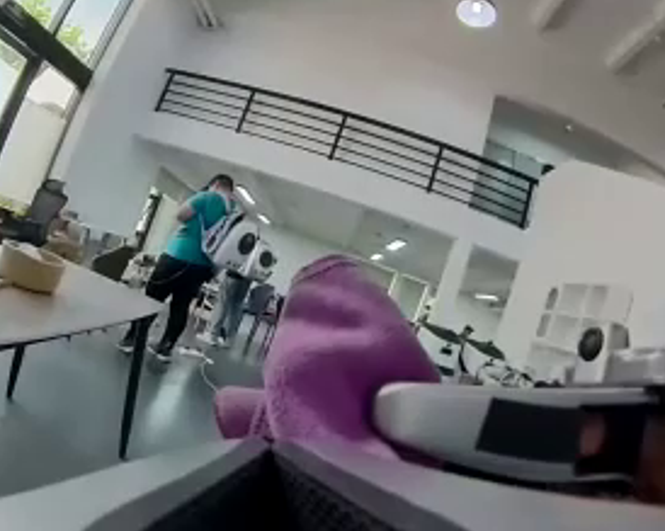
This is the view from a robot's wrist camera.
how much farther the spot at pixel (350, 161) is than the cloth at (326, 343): 539 cm.
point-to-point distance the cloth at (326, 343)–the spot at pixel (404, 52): 666 cm.
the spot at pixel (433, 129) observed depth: 558 cm.
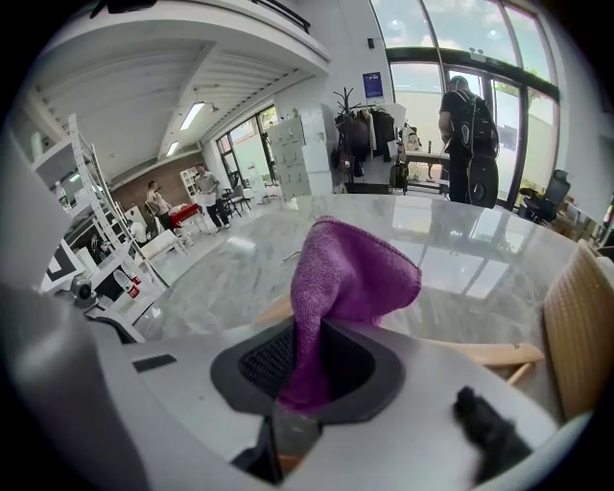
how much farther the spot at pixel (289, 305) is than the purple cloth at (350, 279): 4 cm.
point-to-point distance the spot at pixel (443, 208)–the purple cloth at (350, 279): 37 cm.
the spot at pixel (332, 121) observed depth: 220 cm.
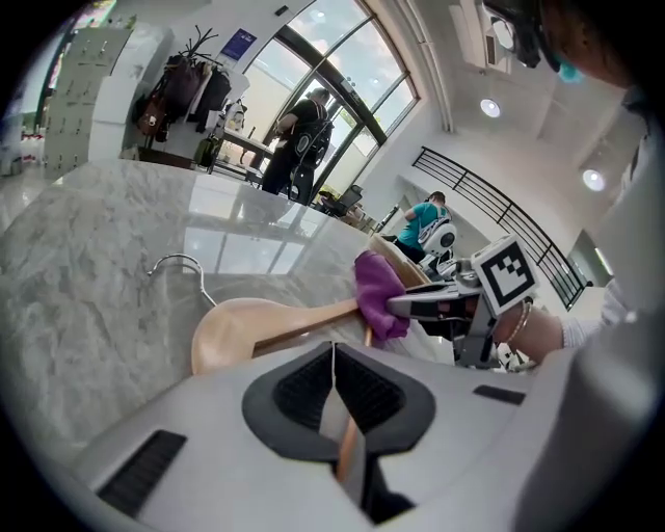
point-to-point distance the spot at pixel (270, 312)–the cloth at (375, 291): 16 cm.
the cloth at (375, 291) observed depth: 23 cm.
